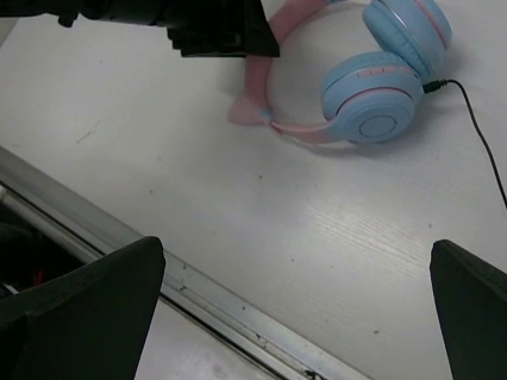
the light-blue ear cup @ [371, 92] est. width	3 inches.
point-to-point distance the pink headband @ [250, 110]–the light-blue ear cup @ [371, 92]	7 inches.
